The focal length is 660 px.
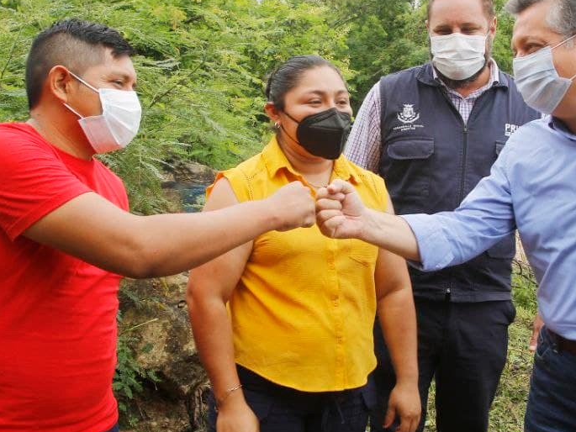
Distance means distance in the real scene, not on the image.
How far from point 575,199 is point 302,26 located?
6249mm

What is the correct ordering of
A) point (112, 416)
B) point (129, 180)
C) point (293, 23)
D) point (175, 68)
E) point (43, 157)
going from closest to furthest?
1. point (43, 157)
2. point (112, 416)
3. point (129, 180)
4. point (175, 68)
5. point (293, 23)

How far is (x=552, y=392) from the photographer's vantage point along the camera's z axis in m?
2.26

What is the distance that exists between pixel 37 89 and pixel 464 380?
6.86 ft

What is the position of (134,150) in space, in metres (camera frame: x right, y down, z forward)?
(-0.67, -0.28, 3.02)

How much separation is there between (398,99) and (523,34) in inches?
36.3

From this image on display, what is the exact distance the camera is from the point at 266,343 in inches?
87.5

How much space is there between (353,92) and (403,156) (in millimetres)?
9937

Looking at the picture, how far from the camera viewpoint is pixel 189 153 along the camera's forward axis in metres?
3.68

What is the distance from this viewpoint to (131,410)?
3427mm

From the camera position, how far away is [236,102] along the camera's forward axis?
13.5ft

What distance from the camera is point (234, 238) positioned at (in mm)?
1846

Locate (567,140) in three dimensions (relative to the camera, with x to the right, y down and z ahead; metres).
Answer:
(0.99, -0.27, 2.29)

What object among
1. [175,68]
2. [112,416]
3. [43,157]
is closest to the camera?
[43,157]

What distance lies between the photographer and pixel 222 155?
3.91 meters

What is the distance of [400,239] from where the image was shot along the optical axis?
2310mm

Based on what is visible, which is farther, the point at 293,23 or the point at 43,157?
the point at 293,23

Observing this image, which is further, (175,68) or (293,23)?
(293,23)

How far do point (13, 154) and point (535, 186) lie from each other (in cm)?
167

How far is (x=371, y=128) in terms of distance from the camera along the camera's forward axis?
3257 millimetres

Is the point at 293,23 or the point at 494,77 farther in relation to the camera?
the point at 293,23

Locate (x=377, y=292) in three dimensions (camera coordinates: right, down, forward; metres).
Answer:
(0.35, 0.30, 2.57)

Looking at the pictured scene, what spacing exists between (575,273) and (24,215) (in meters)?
1.70
